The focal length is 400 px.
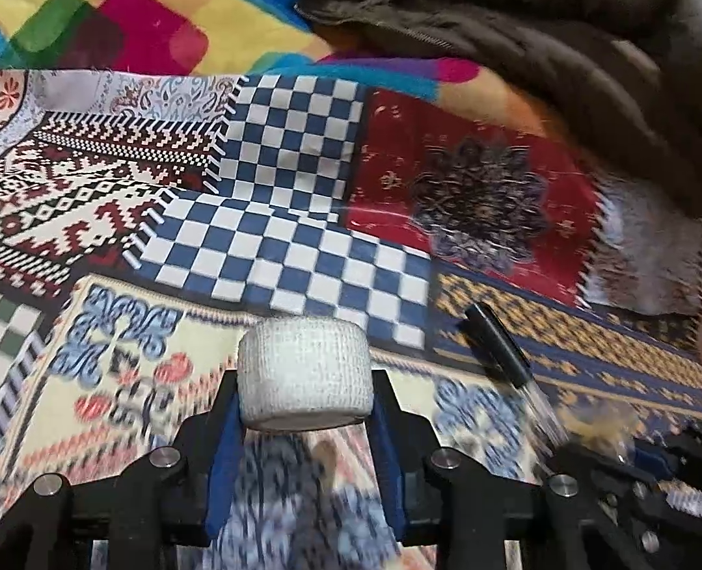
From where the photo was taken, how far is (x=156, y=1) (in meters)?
0.290

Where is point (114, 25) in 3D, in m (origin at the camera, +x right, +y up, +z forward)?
(-0.224, 0.258, 0.279)

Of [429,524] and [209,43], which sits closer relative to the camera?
[429,524]

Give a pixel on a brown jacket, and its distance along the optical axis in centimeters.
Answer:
[535,26], 24.1 centimeters

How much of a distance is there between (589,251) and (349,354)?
27.3 cm

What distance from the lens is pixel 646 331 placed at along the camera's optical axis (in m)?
0.288

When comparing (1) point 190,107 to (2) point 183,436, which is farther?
(1) point 190,107

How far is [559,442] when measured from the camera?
167mm

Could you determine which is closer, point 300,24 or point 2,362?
point 2,362

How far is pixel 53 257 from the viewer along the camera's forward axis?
0.166m

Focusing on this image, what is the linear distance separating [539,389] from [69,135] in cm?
41.6

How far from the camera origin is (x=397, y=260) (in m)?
0.210

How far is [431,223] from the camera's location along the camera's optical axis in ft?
0.967

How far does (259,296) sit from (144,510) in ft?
0.422

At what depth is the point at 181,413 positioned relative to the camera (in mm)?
143

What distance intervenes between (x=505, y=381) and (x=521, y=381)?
1.2 centimetres

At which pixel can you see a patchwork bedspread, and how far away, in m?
(294, 156), 0.274 m

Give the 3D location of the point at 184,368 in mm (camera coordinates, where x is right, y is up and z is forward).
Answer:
(-69, -35, 154)

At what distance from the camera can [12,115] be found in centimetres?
27.5
